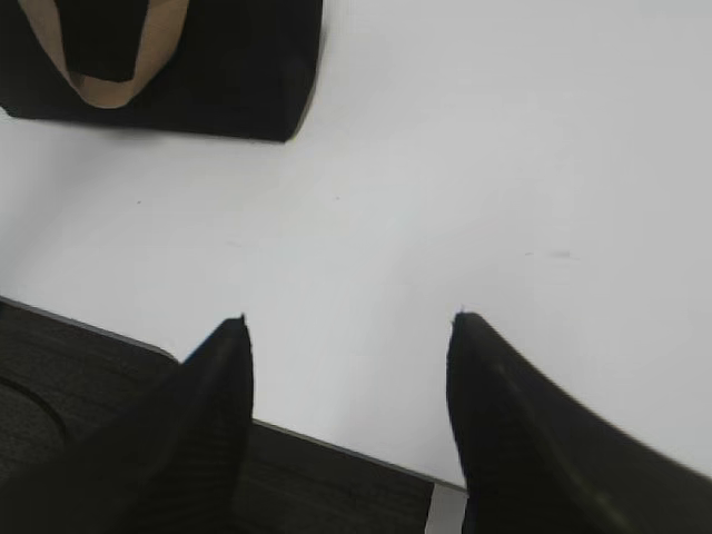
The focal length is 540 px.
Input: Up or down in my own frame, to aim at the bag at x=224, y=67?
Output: up
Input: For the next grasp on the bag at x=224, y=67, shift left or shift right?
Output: left
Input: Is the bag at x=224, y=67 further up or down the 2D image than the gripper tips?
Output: up
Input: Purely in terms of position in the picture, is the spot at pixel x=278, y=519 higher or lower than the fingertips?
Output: lower
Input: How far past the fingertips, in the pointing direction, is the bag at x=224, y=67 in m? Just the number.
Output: 0.316
